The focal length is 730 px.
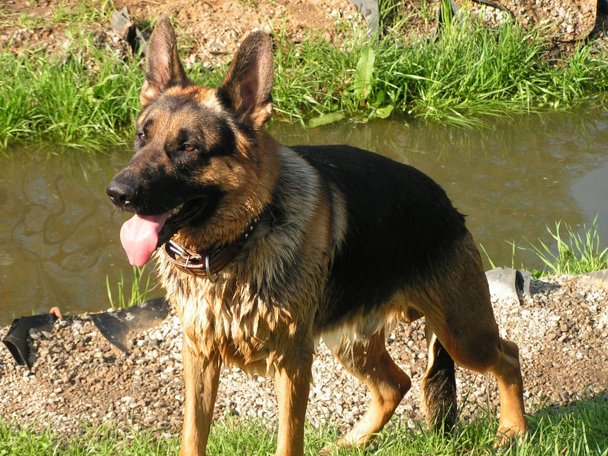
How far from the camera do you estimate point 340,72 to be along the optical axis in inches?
313

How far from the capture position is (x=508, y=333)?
480 centimetres

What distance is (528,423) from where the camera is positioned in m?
3.91

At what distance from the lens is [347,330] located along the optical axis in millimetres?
3462

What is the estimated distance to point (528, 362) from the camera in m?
4.58

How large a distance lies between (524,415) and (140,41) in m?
5.92

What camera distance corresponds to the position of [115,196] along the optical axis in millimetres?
2633

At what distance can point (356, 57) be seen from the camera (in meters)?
7.94

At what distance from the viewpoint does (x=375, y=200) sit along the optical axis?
3324mm

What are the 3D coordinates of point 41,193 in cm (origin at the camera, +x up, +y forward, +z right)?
(32, 660, -239)

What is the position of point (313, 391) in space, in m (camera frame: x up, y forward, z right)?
(-0.98, 4.34, 0.05)

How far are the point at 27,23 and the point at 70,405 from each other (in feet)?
18.0

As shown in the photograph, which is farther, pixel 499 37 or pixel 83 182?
pixel 499 37

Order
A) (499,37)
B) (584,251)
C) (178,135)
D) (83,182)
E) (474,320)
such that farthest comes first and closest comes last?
1. (499,37)
2. (83,182)
3. (584,251)
4. (474,320)
5. (178,135)

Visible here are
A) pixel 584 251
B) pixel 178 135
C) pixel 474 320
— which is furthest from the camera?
pixel 584 251

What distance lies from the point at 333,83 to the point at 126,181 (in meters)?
5.62

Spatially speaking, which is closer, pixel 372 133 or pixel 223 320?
pixel 223 320

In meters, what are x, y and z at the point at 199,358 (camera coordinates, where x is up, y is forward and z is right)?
(-0.55, 3.07, -0.44)

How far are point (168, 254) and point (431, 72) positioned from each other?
18.7ft

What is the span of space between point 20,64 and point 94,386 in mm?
4597

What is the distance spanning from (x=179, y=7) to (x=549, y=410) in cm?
644

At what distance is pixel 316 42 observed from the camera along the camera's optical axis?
27.0 ft

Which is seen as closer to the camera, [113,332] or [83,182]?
[113,332]
